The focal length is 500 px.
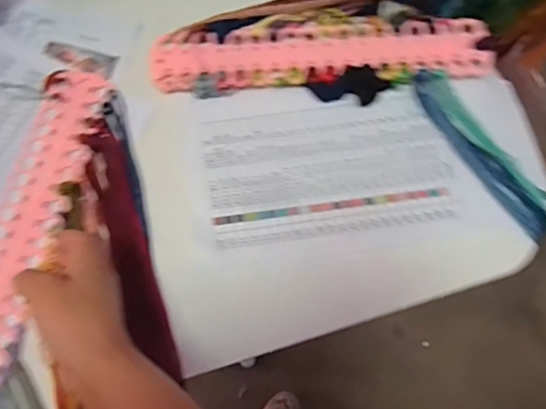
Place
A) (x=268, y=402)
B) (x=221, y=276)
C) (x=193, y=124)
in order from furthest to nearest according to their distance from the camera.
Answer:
(x=268, y=402) → (x=193, y=124) → (x=221, y=276)

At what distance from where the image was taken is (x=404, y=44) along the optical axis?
1.487 ft

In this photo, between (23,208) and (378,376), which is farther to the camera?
(378,376)

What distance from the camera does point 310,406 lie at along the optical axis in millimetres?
1253

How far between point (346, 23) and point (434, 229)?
0.199 m

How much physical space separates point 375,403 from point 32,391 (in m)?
1.048

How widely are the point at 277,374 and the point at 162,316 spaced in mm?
935

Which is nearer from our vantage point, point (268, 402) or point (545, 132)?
point (268, 402)

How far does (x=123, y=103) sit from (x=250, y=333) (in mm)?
225

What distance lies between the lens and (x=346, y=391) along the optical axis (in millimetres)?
1255

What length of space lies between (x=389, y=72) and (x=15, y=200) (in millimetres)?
335

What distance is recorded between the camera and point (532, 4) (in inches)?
30.73

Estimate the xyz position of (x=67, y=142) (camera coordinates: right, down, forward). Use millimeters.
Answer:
(-177, -53, 409)

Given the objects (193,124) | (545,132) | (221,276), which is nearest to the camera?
(221,276)

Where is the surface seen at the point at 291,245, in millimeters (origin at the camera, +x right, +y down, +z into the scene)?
(13, 33, 397)

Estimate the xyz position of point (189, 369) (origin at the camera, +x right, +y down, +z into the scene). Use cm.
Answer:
(-6.3, 12.3, 36.2)

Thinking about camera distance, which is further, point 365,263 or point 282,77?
point 282,77

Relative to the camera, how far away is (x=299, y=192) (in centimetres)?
41.2

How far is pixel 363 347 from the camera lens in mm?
1277

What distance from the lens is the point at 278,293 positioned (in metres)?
0.385

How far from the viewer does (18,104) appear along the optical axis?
0.424 meters

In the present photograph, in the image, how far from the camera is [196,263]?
38.7 centimetres

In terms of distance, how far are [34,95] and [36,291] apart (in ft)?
0.718
